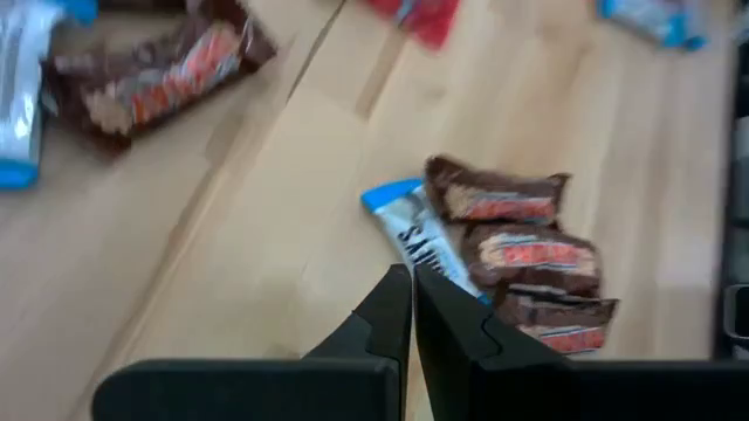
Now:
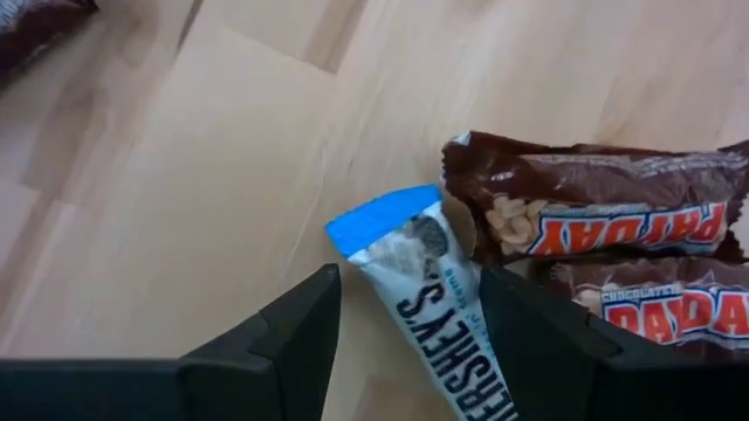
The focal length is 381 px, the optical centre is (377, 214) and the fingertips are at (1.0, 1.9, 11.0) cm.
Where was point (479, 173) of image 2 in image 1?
[441, 174]
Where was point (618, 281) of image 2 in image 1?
[507, 232]
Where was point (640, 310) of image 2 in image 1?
[517, 248]
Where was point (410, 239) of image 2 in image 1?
[406, 203]
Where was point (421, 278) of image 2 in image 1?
[411, 222]
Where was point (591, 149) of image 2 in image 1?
[492, 170]
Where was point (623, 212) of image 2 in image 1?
[507, 197]
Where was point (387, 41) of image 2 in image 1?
[395, 107]
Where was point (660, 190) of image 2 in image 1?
[523, 189]
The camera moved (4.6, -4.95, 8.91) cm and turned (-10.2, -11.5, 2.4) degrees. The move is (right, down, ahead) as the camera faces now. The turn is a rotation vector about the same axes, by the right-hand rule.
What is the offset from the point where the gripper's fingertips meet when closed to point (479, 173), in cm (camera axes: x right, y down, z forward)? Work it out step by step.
In image 1: (441, 174)
Lens distortion: small
Without the rotation = (441, 174) rotated by (10.2, 11.5, -2.4) degrees = (524, 94)
Shift in y = 94 - 173 = -79 px
Pixels from centre = 94 - 214 = -120 px
Depth = (focal length * move down - pixels from centre * move ahead) / shift = (381 * (-4.95) - (-120) * 8.91) / (-79) = (-1885.95 - (-1069.2)) / (-79) = -816.75 / (-79) = 10.3 cm
Right of the camera = (x - centre x) * depth / focal length = (479 - 377) * 10.3 / 381 = 2.8 cm
Down from the camera = (y - centre y) * depth / focal length = (173 - 214) * 10.3 / 381 = -1.1 cm
From the fingertips = (right, down, depth) - fingertips = (2.8, -1.1, 10.3) - (1.0, 1.9, 11.0) = (1.8, -3.0, -0.7) cm
Between the fingers? no
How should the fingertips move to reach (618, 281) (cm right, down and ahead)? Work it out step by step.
In image 1: (507, 232)
Lens distortion: small
Without the rotation = (507, 232) rotated by (10.2, 11.5, -2.4) degrees = (601, 154)
Shift in y = 154 - 281 = -127 px
Pixels from centre = 154 - 214 = -60 px
Depth = (focal length * move down - pixels from centre * move ahead) / shift = (381 * (-4.95) - (-60) * 8.91) / (-127) = (-1885.95 - (-534.6)) / (-127) = -1351.35 / (-127) = 10.6 cm
Right of the camera = (x - centre x) * depth / focal length = (618 - 377) * 10.6 / 381 = 6.7 cm
Down from the camera = (y - centre y) * depth / focal length = (281 - 214) * 10.6 / 381 = 1.9 cm
From the fingertips = (right, down, depth) - fingertips = (6.7, 1.9, 10.6) - (1.0, 1.9, 11.0) = (5.7, 0.0, -0.4) cm
Between the fingers? no
